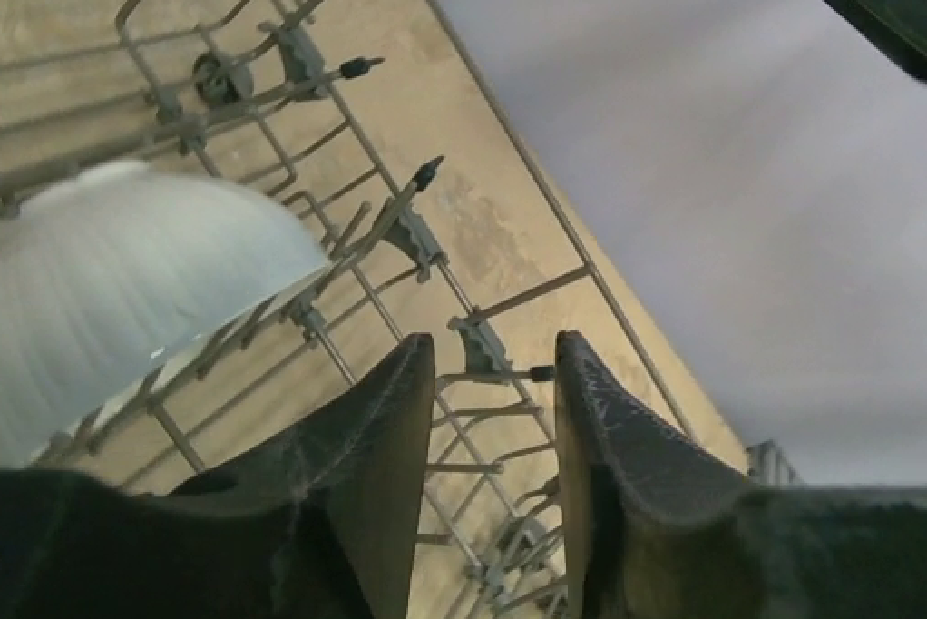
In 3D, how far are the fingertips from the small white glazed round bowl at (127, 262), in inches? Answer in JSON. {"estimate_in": 4.6}
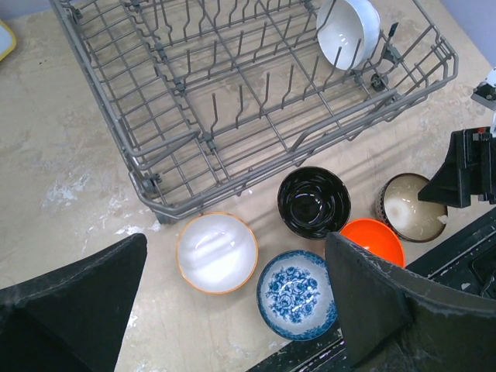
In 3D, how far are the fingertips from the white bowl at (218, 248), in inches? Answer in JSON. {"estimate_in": 12.5}
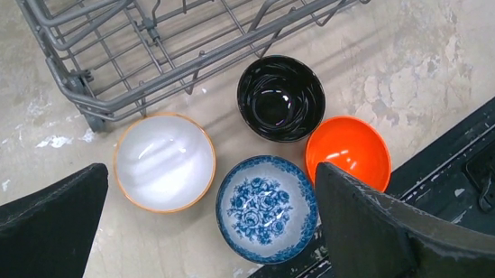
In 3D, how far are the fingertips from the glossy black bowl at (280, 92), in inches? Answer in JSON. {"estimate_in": 13.4}
